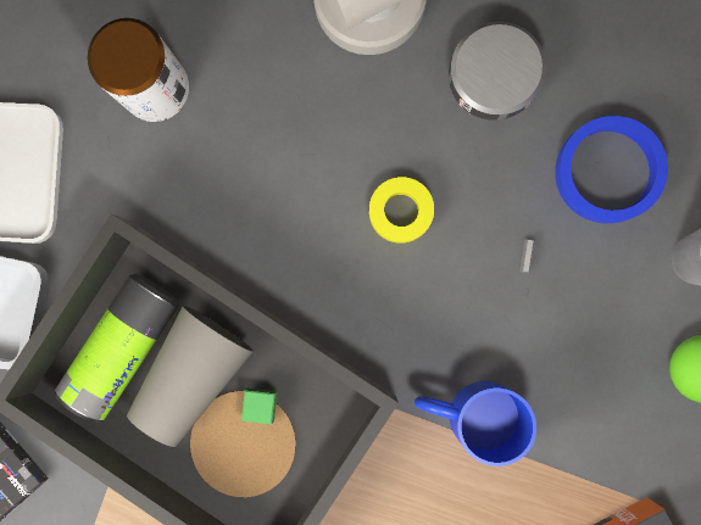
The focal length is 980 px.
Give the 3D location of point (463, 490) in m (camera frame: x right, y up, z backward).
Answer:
(0.104, -0.211, -0.909)

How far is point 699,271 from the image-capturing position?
829 millimetres

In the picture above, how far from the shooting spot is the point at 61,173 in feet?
3.05

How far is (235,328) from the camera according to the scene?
0.92 metres

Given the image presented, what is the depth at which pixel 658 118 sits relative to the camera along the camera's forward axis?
0.92 meters

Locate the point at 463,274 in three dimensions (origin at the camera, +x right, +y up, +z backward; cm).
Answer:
(10.5, -1.1, -92.0)

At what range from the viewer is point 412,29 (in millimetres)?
908

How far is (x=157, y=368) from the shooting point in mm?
851

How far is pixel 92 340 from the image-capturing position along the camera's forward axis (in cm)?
87.2

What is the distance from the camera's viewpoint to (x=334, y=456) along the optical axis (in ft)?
2.98

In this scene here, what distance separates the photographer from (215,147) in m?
0.93

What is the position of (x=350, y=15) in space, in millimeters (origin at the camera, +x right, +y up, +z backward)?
(0, 204, -814)
